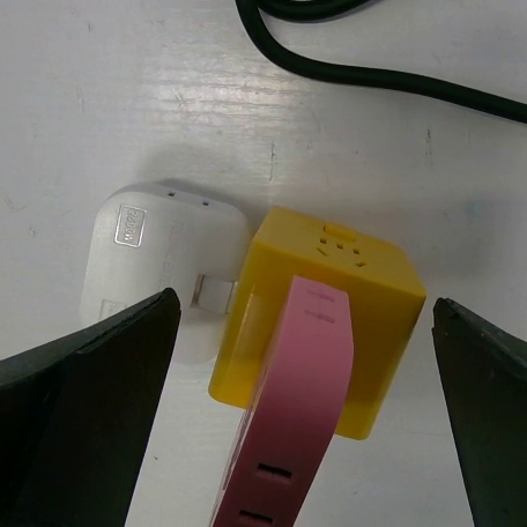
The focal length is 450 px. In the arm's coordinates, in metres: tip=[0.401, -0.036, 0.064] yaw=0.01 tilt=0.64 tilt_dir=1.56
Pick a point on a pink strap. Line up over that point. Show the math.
Pink strap: at (290, 422)
Going straight down, the gripper lands at: (305, 306)
Gap right in the image: about -0.001 m
Gap up in the image: about 0.000 m
Image right, in the arm's axes = (cos(yaw), sin(yaw)) = (cos(0.01), sin(0.01)) = (1.000, 0.010)
Image up, in the arm's axes = (-sin(yaw), cos(yaw)) = (-0.010, 1.000)
Move = gap right * image right + gap up * image up = -0.001 * (1.000, 0.010) + 0.000 * (-0.010, 1.000) = (-0.001, 0.000) m
Goal = tip + move = (0.401, -0.036) + (-0.001, 0.000) = (0.400, -0.036) m
Distance to move = sqrt((-0.001)^2 + 0.000^2) = 0.001 m
Lined up before the move (within 0.02 m)? 0.001 < 0.02, so yes
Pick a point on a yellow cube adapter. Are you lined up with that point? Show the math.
Yellow cube adapter: at (292, 244)
Going straight down, the gripper lands at: (305, 306)
Gap right in the image: about -0.005 m
Gap up in the image: about 0.020 m
Image right, in the arm's axes = (cos(yaw), sin(yaw)) = (cos(0.01), sin(0.01)) = (1.000, 0.010)
Image up, in the arm's axes = (-sin(yaw), cos(yaw)) = (-0.010, 1.000)
Move = gap right * image right + gap up * image up = -0.005 * (1.000, 0.010) + 0.020 * (-0.010, 1.000) = (-0.005, 0.020) m
Goal = tip + move = (0.401, -0.036) + (-0.005, 0.020) = (0.396, -0.016) m
Distance to move = sqrt((-0.005)^2 + 0.020^2) = 0.021 m
Lined up (within 0.02 m)? 0.021 >= 0.02, so no
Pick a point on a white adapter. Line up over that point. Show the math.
White adapter: at (161, 237)
Going straight down, the gripper lands at: (305, 306)
Gap right in the image: about -0.053 m
Gap up in the image: about 0.020 m
Image right, in the arm's axes = (cos(yaw), sin(yaw)) = (cos(0.01), sin(0.01)) = (1.000, 0.010)
Image up, in the arm's axes = (-sin(yaw), cos(yaw)) = (-0.010, 1.000)
Move = gap right * image right + gap up * image up = -0.053 * (1.000, 0.010) + 0.020 * (-0.010, 1.000) = (-0.053, 0.019) m
Goal = tip + move = (0.401, -0.036) + (-0.053, 0.019) = (0.348, -0.017) m
Distance to move = sqrt((-0.053)^2 + 0.019^2) = 0.056 m
Lined up before the move (within 0.02 m)? 0.056 >= 0.02, so no
